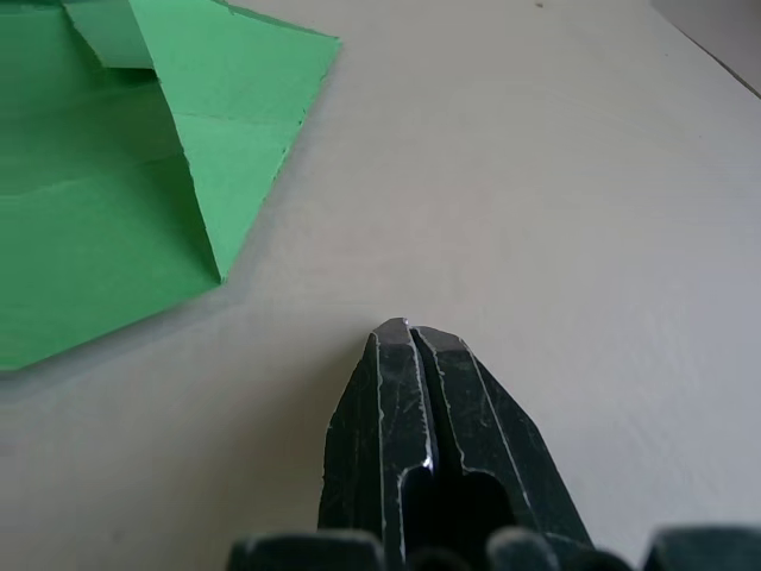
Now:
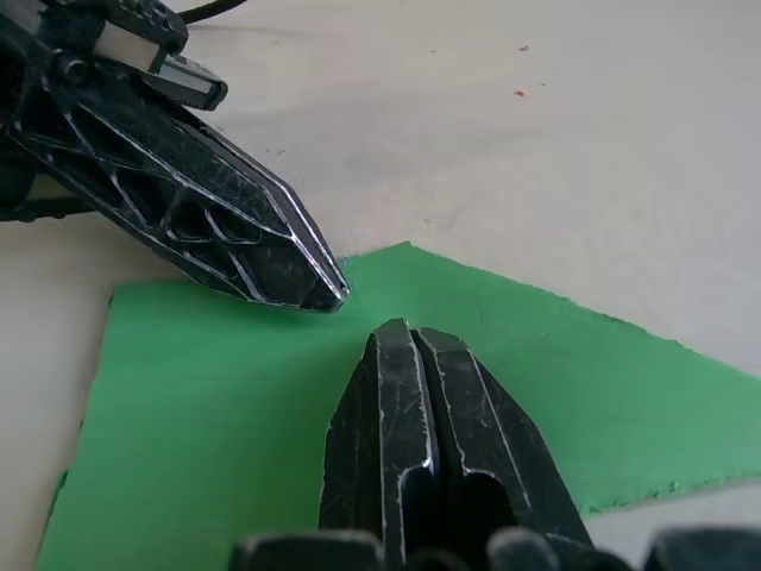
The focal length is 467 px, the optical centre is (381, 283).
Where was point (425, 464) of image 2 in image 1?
on the gripper
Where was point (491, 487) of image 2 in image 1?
on the gripper
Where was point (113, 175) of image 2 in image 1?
out of view
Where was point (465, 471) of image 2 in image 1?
on the gripper
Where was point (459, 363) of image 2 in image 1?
on the gripper
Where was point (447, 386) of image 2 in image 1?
on the gripper
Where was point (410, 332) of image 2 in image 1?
on the gripper
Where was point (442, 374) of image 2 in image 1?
on the gripper
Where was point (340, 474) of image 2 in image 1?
on the gripper
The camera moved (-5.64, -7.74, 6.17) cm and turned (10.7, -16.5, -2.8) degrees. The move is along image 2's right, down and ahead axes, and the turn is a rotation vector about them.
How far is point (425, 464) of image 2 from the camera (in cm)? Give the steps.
In image 1: it moves with the camera, so can't triangulate
Depth by eye ≈ 5.8 cm
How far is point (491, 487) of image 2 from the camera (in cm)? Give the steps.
In image 1: it moves with the camera, so can't triangulate
Depth by eye ≈ 5.7 cm
